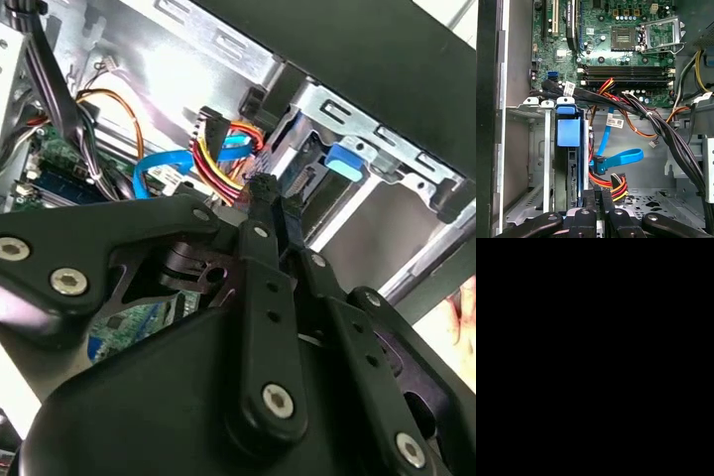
Which one is closer up, point 653,190 or point 580,194? Answer: point 580,194
Which one is closer up, point 596,192 or point 542,99? Answer: point 596,192
Which one is closer up, point 481,95 or point 530,140? Answer: point 481,95
So how far is point 542,99 from point 596,192 (centimetres)? Just the number. Answer: 20.5
How distant is point 481,95 from point 534,131 (centimetres)? Just the number. Answer: 17.2
How far away does point 534,131 sit from the point where this was shot (centimetres)? Just the number. Answer: 33.9
